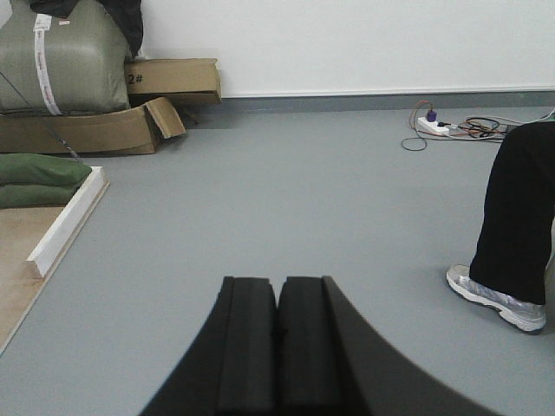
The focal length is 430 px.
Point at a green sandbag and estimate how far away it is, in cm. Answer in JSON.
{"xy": [33, 179], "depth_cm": 177.5}
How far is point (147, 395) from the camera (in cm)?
107.9
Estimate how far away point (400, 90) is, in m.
2.678
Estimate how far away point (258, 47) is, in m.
2.525
